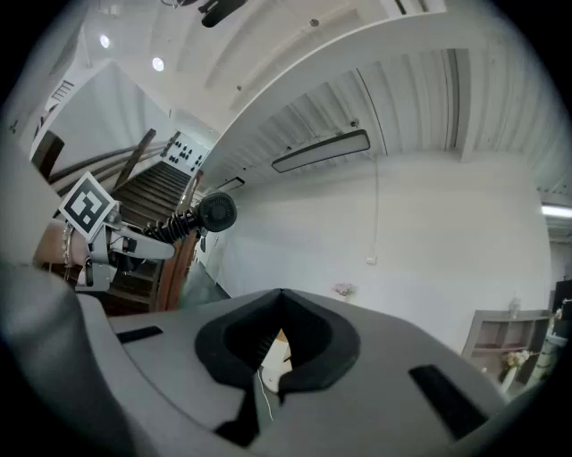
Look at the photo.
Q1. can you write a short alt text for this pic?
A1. a fisheye view from a gripper in a bright room with wooden stairs and a second gripper-like device with a square marker on the left.

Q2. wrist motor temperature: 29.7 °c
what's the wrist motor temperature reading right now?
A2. the wrist motor is at 29.7 °c.

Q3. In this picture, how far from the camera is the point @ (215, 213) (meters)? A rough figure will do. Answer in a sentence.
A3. Relative to the camera, the point @ (215, 213) sits at a depth of 0.2 meters.

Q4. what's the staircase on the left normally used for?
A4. it's used for walking up and down between floors.

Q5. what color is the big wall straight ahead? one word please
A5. white

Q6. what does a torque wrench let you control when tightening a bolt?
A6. how much torque is applied

